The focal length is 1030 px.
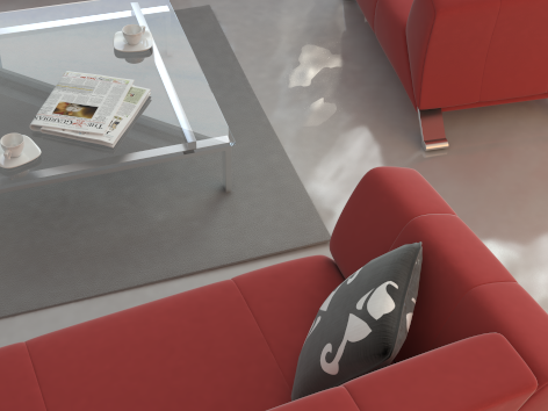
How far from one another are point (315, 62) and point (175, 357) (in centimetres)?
209

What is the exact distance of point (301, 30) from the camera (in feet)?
15.7

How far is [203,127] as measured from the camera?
12.4 feet

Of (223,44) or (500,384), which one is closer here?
(500,384)

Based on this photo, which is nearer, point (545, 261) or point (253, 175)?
point (545, 261)

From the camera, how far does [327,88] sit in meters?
4.45

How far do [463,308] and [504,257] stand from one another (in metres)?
1.15

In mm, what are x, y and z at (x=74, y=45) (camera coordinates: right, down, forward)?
(-784, -635, 4145)

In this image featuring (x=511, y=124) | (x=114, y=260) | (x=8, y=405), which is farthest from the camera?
(x=511, y=124)

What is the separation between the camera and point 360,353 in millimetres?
2511

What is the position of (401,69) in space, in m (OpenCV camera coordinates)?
(0.52, -0.56, 4.20)

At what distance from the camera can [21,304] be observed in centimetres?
351

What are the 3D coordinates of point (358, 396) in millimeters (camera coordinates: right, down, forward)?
(190, 426, 2333)

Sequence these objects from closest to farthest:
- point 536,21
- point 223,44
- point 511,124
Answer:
point 536,21
point 511,124
point 223,44

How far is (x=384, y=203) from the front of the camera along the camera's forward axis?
2911 millimetres

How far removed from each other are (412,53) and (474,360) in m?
1.89

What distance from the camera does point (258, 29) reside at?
480 centimetres

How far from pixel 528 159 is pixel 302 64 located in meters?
1.12

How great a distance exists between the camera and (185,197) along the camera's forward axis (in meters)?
3.90

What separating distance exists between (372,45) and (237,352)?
2237mm

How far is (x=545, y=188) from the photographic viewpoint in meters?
3.98

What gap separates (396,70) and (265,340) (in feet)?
5.65

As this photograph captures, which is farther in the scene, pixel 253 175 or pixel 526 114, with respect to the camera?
pixel 526 114
